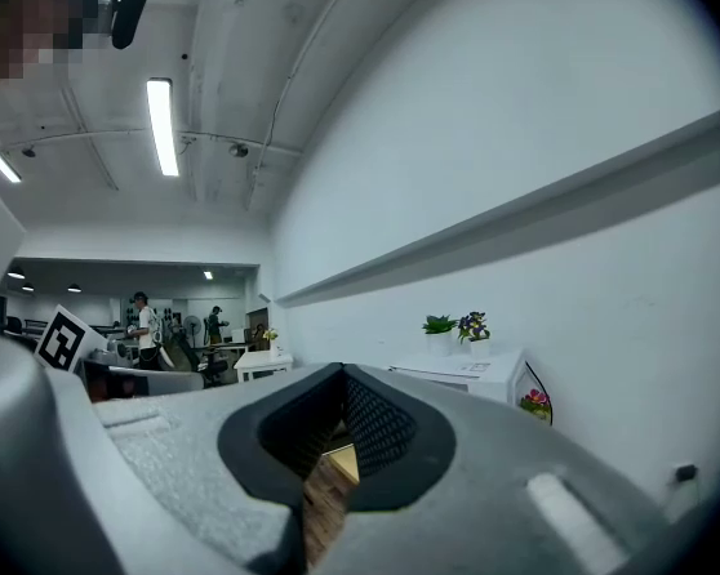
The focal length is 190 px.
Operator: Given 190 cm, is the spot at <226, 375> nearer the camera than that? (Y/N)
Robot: N
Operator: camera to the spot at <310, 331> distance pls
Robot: ~226 cm
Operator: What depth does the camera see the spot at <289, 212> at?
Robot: ~227 cm
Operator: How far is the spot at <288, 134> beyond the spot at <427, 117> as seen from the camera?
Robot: ~96 cm
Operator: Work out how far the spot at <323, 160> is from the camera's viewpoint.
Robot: ~149 cm
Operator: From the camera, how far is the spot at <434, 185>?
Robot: ~71 cm
